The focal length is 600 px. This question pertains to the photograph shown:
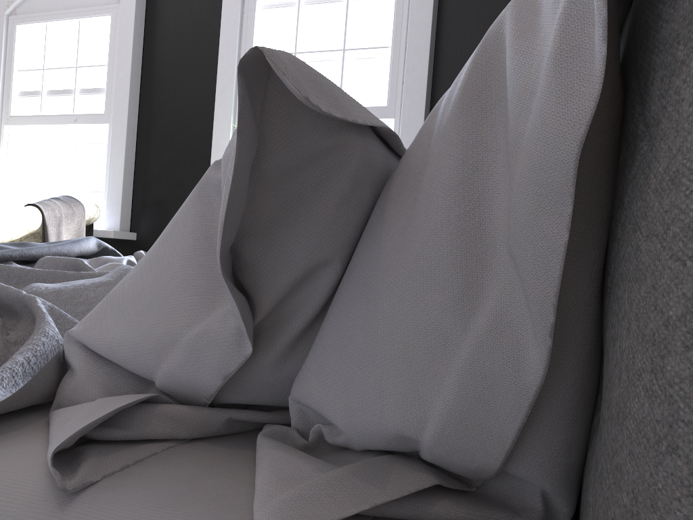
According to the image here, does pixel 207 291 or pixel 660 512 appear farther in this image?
pixel 207 291

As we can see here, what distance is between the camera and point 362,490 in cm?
49

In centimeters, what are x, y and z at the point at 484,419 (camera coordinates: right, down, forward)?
(11, 12, 48)

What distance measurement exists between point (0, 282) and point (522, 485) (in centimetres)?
125

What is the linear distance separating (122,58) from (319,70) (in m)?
1.98

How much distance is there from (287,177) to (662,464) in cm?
41

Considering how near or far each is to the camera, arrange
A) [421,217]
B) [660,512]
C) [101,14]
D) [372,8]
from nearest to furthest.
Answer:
[660,512] < [421,217] < [372,8] < [101,14]

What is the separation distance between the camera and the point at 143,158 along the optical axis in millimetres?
5547

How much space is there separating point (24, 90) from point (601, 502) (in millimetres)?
6849

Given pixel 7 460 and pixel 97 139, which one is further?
pixel 97 139

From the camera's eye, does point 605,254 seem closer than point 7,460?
Yes

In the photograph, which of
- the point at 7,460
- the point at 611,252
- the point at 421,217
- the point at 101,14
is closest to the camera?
the point at 611,252

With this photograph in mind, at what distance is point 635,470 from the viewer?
339 millimetres

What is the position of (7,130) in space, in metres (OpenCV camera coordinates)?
(-3.45, -1.44, 6.10)

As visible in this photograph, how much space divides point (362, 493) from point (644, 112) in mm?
347

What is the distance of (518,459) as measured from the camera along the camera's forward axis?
0.50 m

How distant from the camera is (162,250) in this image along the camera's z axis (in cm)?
73

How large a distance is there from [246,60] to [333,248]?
0.72 ft

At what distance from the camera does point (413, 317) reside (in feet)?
1.69

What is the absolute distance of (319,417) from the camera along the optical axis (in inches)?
25.3

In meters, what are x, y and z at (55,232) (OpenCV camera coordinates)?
(-2.07, -0.28, 4.28)

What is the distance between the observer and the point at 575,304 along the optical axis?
0.45 metres

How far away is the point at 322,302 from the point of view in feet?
2.11
